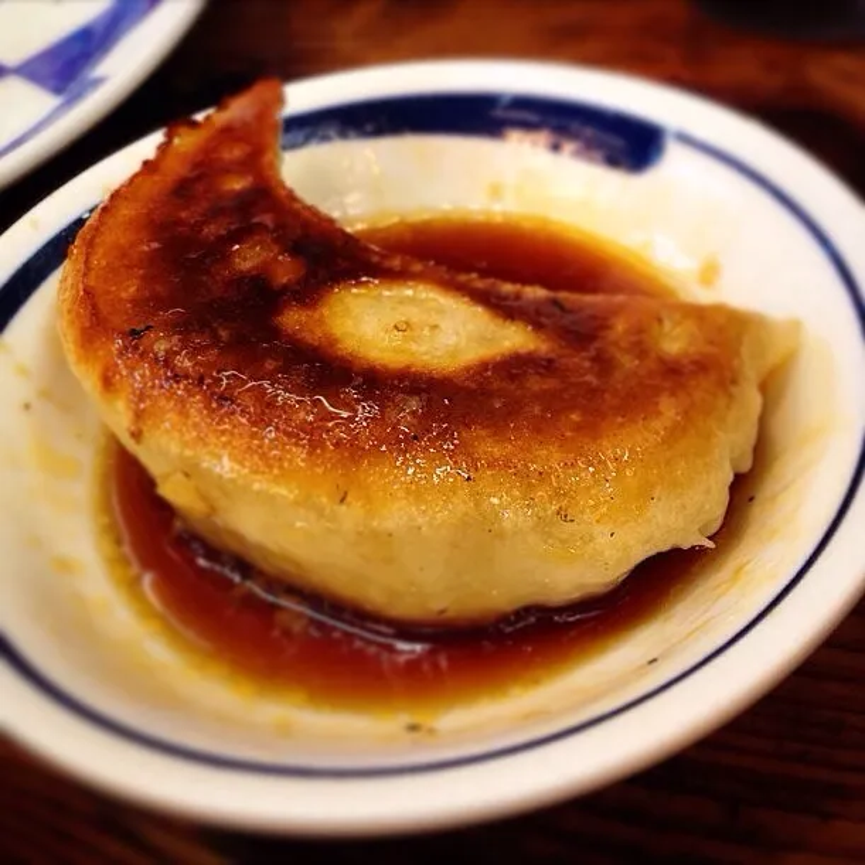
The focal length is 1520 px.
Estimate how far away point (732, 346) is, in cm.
19.3
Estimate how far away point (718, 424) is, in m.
0.184
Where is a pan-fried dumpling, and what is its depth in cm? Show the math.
Pixel: (394, 394)
Endpoints: (65, 286), (722, 501)
Size in the image = √((722 - 65)² + (501 - 286)²) = 691 px
True size ≈ 8.3 cm
Distance from the camera = focal length · true size / size in the image = 1520 · 8.3 / 691 = 18.3 cm
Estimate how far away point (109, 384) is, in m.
0.183
